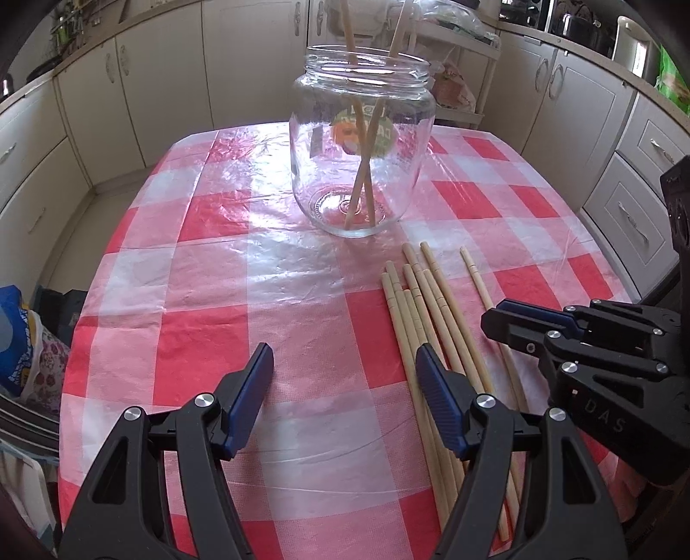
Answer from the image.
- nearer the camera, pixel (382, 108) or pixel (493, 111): Pixel (382, 108)
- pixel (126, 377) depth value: 10.2 centimeters
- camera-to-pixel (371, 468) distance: 9.5 centimeters
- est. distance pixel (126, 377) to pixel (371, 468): 13.5 centimeters
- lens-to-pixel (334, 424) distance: 10.7 centimeters
